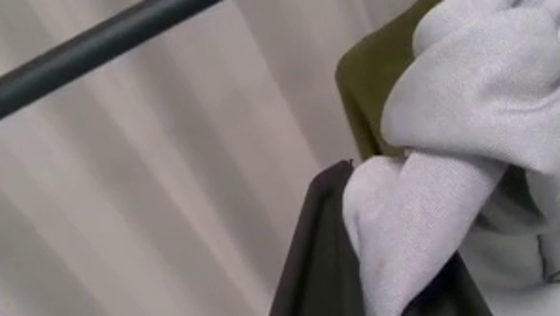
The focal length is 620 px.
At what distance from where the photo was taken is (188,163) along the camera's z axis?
123.3 centimetres

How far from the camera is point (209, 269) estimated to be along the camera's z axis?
134.8 centimetres

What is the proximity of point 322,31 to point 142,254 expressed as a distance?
0.587 m

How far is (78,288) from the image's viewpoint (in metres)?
1.283

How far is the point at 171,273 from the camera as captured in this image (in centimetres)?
132.5

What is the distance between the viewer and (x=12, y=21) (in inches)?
41.21

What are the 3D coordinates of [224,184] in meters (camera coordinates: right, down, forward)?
(-0.113, 0.057, 1.274)

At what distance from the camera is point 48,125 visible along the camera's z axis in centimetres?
113.3

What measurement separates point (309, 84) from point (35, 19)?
1.672 ft

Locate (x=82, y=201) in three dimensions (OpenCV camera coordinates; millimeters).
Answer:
(-382, 87, 1207)

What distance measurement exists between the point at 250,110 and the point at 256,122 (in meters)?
0.028

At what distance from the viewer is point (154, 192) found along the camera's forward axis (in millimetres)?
1240

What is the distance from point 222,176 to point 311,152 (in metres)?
0.194

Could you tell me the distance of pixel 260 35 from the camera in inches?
45.99

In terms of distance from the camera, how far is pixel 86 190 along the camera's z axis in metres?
1.200

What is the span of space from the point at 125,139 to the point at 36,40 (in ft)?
0.758

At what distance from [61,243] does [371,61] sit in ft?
2.779

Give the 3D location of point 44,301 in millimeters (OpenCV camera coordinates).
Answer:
(-480, 296, 1256)
